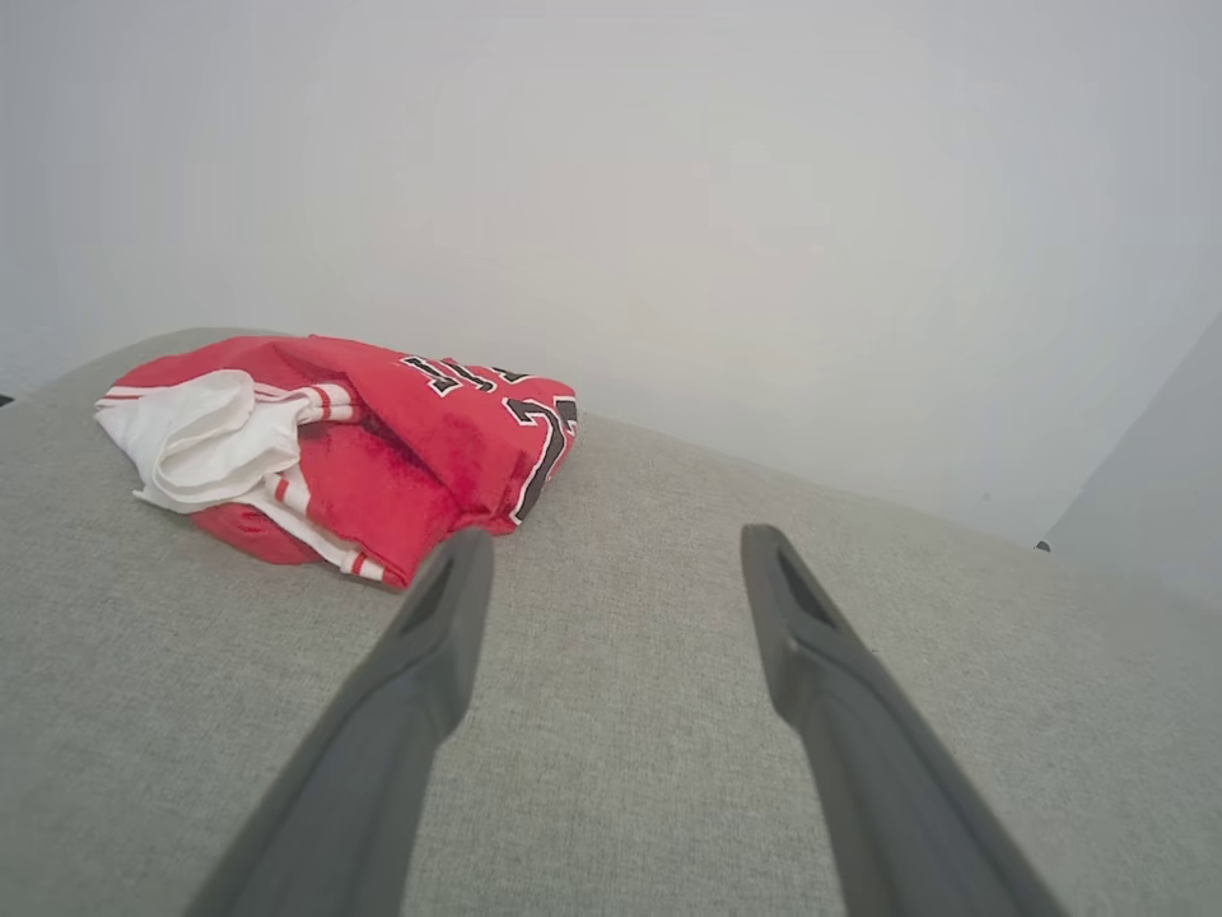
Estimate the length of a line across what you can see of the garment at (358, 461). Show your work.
Physical span: about 24.1 cm
Opposite edges: (96, 412), (539, 495)
Apparent span = sqrt((539 - 96)^2 + (495 - 412)^2) = 451 px
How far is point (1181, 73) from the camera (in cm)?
52.9
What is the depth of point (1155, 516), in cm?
71.2
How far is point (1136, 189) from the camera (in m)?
0.584
